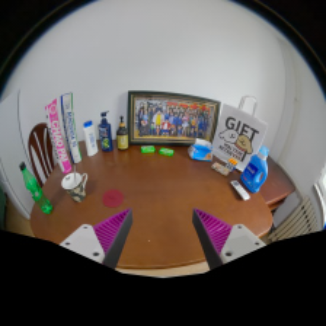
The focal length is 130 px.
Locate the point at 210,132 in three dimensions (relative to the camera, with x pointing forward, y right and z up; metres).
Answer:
(0.871, 0.343, 0.215)

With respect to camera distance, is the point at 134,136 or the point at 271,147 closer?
the point at 134,136

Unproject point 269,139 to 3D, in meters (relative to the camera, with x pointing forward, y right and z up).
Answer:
(1.042, 1.223, 0.270)

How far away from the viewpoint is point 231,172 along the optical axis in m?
0.686

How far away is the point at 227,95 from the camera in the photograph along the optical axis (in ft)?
2.559

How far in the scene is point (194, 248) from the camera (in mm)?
336

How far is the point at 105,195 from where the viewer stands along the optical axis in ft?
1.560

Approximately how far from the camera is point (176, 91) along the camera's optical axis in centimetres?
74.0

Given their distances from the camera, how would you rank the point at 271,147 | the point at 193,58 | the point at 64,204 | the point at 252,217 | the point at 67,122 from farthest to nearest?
1. the point at 271,147
2. the point at 193,58
3. the point at 67,122
4. the point at 252,217
5. the point at 64,204

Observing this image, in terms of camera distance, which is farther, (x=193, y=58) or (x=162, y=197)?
(x=193, y=58)

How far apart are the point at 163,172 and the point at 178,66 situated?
671 mm

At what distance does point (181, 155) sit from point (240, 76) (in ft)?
2.698

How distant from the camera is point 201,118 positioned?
2.654ft

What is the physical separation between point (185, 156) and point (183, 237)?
1.653 feet

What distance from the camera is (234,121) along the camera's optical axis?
2.077 feet

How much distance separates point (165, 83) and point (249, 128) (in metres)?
0.582

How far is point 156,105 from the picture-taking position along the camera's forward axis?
2.420ft
